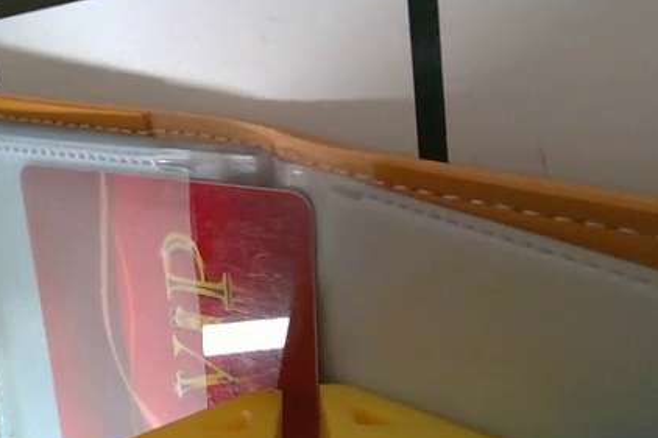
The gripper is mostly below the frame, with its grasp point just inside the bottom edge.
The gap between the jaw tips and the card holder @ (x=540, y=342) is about 4.0 centimeters.
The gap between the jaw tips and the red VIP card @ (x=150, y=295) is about 3.0 centimeters.
